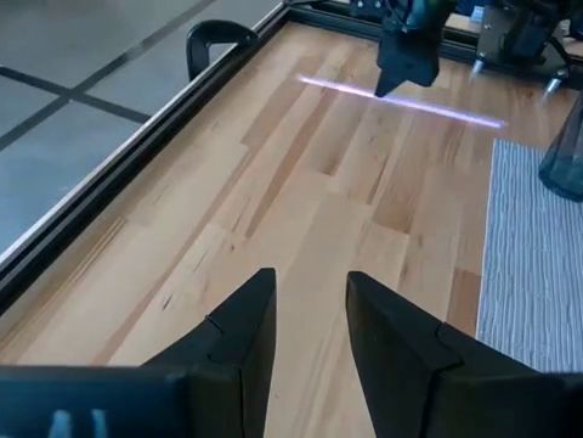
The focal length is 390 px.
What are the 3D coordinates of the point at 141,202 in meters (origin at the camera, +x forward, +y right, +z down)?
(0.380, -0.146, -0.016)

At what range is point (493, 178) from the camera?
0.44 metres

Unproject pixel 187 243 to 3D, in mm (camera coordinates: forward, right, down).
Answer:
(352, -94, 22)

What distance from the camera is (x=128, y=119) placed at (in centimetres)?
183.9

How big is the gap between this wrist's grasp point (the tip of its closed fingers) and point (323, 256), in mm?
247

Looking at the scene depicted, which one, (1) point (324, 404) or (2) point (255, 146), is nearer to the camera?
(1) point (324, 404)

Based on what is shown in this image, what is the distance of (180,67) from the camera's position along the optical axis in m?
2.19

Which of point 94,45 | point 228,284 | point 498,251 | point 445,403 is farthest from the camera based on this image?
point 94,45

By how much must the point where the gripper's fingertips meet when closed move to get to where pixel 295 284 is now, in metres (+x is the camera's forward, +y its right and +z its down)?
(0.224, -0.004, 0.035)

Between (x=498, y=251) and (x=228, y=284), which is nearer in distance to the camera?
(x=228, y=284)

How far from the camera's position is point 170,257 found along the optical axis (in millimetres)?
342

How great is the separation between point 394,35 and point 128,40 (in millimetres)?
2421

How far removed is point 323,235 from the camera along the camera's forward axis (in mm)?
370

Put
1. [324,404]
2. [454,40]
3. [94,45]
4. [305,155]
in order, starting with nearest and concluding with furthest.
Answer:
[324,404] < [305,155] < [454,40] < [94,45]

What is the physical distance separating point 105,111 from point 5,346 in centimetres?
184.8

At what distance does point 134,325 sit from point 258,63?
410 millimetres

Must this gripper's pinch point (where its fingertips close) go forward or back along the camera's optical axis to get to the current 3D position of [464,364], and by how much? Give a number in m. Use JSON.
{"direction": "back", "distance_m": 0.049}

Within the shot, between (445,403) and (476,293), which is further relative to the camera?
(476,293)

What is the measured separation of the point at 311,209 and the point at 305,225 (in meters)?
0.02

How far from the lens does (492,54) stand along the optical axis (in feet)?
1.93

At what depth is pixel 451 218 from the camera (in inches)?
15.58

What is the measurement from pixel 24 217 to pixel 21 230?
63 millimetres

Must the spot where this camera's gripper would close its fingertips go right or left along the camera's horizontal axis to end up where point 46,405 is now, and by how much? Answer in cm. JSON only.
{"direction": "left", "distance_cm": 3.0}

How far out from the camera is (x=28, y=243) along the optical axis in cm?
31.1

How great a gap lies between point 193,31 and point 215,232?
33.4 centimetres

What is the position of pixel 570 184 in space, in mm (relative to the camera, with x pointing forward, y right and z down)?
(413, 291, -36)

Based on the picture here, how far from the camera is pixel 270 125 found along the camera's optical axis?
0.47m
